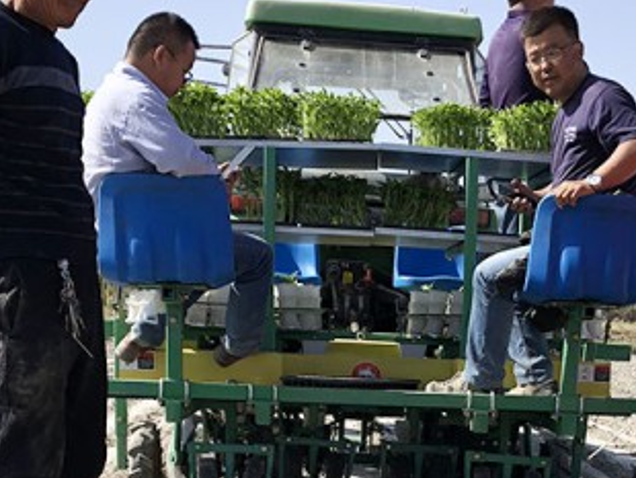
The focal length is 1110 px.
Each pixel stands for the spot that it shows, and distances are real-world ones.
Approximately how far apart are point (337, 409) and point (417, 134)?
1.59 m

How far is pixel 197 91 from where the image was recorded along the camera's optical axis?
6.04 metres

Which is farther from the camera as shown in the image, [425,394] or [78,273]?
[425,394]

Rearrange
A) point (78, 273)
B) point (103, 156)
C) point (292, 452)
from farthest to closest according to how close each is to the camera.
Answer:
point (292, 452) → point (103, 156) → point (78, 273)

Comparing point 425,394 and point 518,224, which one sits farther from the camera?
point 518,224

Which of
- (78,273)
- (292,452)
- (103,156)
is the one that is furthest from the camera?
(292,452)

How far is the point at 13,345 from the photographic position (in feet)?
12.4

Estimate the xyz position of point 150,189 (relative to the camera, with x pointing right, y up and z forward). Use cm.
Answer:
(-72, 21, 492)

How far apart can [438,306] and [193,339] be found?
4.35 feet

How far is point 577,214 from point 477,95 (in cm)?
367

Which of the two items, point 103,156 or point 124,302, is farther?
point 124,302

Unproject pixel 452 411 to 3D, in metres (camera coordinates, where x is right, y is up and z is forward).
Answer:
(0.71, -0.92, 5.87)

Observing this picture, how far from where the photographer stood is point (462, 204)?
6.42 m

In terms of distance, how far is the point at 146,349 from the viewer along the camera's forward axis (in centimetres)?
575

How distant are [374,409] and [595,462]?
3540 millimetres

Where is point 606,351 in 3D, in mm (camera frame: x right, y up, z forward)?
(1479, -578, 5609)

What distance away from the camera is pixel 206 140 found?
5950 mm

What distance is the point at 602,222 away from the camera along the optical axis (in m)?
4.93

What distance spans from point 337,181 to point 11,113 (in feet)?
8.96

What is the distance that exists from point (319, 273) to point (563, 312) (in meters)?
1.50

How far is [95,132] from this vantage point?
5.08 meters

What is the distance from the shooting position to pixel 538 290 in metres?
4.93

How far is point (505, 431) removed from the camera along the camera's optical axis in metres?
5.65
